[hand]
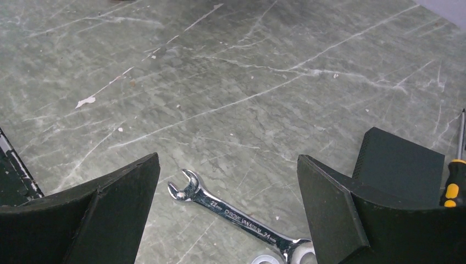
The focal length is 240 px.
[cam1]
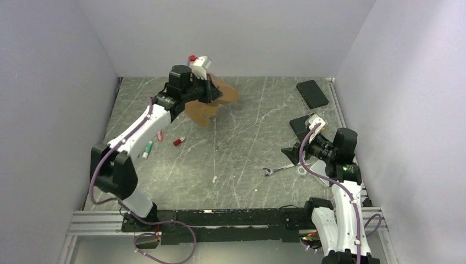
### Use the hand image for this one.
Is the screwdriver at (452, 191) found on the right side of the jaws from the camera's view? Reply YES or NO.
YES

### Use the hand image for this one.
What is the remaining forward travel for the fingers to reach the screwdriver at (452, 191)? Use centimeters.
6 cm

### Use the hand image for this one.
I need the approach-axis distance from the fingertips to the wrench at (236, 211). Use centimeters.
4 cm

